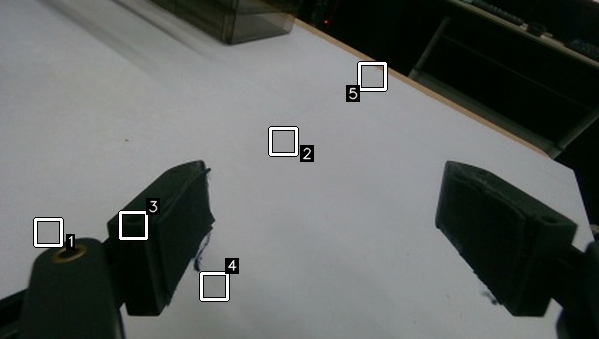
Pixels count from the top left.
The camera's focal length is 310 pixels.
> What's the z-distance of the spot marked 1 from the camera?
About 13.7 cm.
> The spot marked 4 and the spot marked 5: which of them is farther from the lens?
The spot marked 5.
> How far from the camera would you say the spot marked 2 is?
About 24.5 cm.
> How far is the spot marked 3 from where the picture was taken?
About 6.3 cm.
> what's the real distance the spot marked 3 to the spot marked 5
About 40.3 cm.
